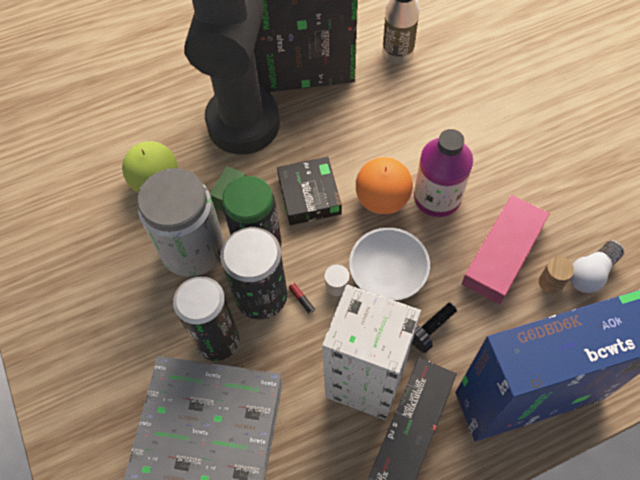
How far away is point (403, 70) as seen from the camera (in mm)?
1018

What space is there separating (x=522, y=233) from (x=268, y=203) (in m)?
0.321

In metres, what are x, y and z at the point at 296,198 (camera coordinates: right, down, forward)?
(-0.030, -0.054, 0.891)

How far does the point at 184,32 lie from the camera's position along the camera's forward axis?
106.3 centimetres

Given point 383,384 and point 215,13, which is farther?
point 215,13

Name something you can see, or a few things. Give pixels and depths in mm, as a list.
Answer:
- bowl [389,263]: 870 mm
- block [505,249]: 847 mm

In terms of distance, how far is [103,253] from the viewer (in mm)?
890

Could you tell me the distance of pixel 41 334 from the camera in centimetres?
84.1

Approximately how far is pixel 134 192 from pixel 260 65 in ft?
0.804

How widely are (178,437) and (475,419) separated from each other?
321mm

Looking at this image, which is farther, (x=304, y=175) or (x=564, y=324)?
(x=304, y=175)

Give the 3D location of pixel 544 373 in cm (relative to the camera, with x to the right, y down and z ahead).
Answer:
(19.8, 11.7, 60.7)

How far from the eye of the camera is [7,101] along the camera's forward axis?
3.310 ft

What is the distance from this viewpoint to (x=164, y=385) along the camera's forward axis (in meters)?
0.775

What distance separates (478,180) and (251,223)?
331mm

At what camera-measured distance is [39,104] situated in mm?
1005

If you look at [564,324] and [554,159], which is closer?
[564,324]

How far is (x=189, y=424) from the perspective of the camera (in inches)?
29.70
